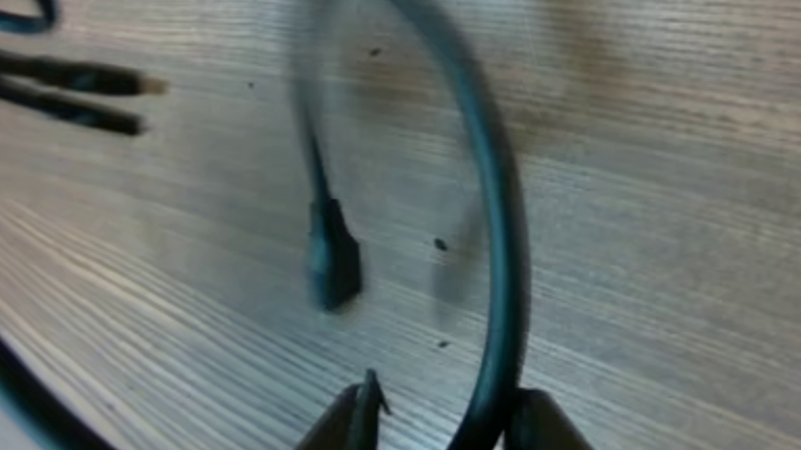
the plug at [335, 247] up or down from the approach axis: down
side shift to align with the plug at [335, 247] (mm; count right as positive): -51
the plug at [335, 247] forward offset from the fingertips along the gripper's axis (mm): 180
